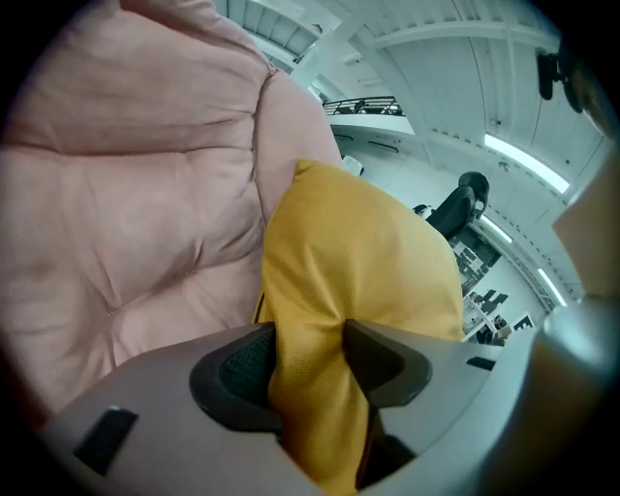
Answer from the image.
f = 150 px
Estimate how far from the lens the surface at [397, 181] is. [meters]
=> 3.405 meters
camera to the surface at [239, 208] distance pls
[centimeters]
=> 16.6 centimeters
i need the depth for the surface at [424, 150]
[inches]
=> 100.7 inches
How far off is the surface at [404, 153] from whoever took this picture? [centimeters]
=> 322.2 centimeters
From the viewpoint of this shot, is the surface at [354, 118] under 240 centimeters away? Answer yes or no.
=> no
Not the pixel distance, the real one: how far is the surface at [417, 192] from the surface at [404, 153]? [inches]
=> 49.7 inches
